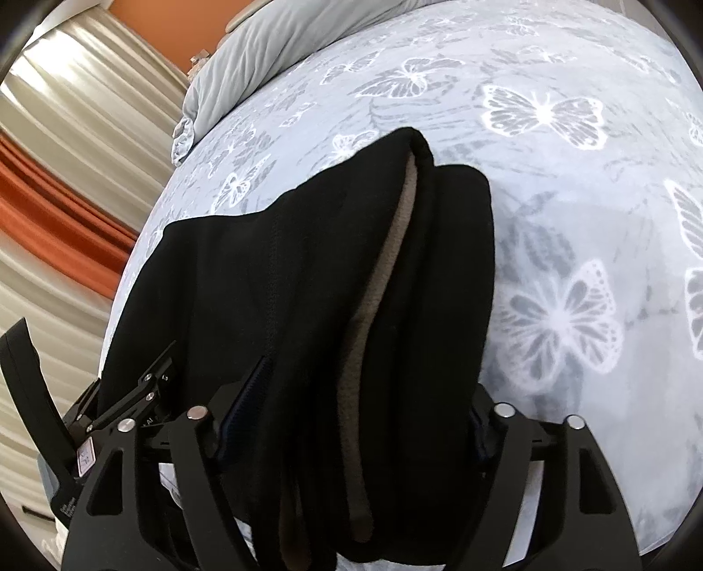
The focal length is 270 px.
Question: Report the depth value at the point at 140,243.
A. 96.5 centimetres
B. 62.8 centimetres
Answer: B.

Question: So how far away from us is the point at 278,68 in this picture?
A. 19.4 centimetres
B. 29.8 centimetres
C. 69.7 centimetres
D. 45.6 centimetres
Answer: C.

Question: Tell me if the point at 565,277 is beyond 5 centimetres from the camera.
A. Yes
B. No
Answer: A.

